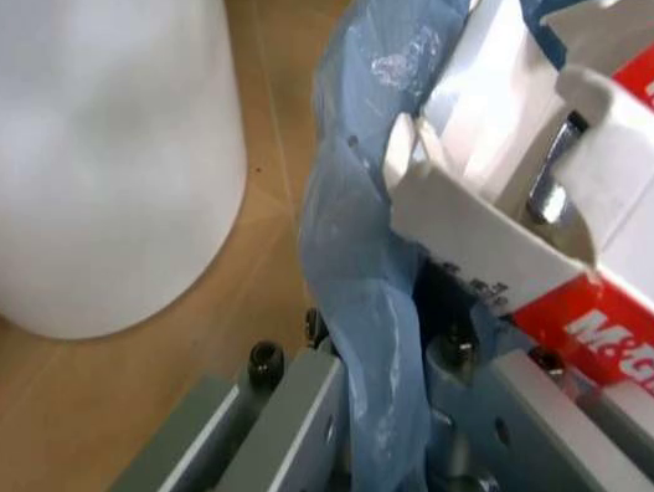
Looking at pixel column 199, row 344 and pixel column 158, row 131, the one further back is pixel column 199, row 344.
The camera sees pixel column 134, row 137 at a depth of 305mm.
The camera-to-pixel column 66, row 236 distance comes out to 336mm.
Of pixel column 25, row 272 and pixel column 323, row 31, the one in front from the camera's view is pixel column 25, row 272.
